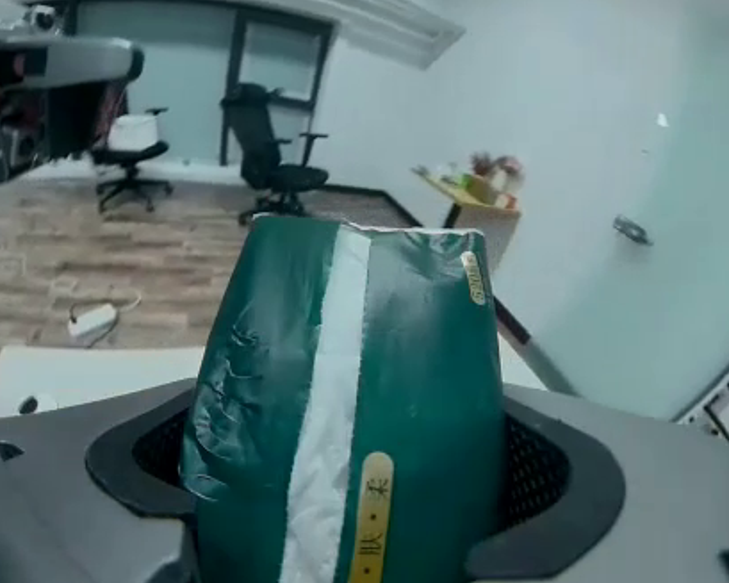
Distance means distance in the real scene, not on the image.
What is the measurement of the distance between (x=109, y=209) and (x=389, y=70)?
10.316 ft

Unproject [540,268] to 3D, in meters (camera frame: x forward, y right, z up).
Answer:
(1.698, 1.219, 0.127)

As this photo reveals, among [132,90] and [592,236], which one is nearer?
[592,236]

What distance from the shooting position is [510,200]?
5.672ft

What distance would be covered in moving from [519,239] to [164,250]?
8.253 feet

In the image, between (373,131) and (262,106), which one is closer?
(262,106)

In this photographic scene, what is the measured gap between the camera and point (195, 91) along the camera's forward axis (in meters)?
1.940

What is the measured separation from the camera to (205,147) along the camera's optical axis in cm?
238.8

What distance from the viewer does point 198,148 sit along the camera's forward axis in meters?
2.364

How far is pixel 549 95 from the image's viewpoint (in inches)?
54.28

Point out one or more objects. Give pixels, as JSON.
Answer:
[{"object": "packet", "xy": [394, 414]}]

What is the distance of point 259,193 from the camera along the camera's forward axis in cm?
253.0

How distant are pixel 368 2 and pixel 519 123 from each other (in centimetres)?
183.8

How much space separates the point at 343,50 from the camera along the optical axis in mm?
2098

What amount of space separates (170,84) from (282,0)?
138.7 cm

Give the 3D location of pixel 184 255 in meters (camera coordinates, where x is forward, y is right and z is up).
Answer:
(1.560, -1.199, 0.207)

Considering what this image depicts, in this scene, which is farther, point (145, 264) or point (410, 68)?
point (410, 68)

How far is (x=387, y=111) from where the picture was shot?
274.4 centimetres
